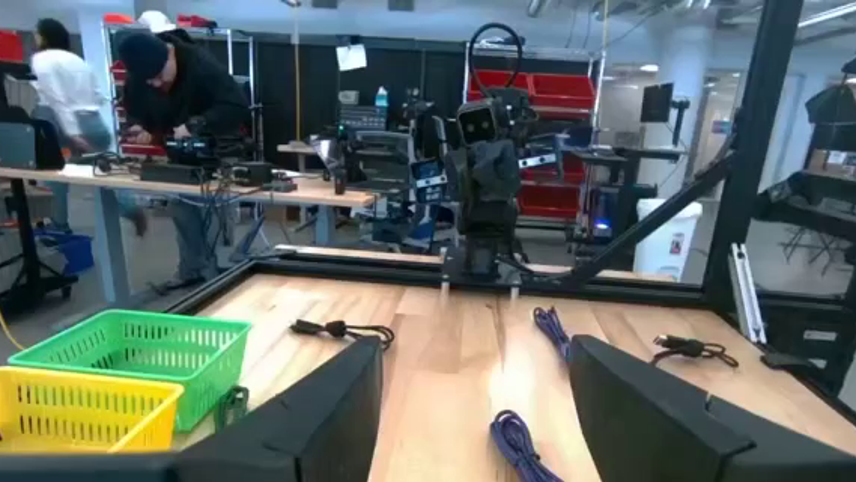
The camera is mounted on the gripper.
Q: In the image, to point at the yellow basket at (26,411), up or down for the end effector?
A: Down.
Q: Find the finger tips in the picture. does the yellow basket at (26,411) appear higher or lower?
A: Lower.
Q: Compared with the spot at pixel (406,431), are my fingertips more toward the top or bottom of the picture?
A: Top.
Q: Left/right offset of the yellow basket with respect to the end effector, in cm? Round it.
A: Left 31 centimeters.
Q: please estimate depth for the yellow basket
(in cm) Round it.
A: Approx. 35 centimeters.
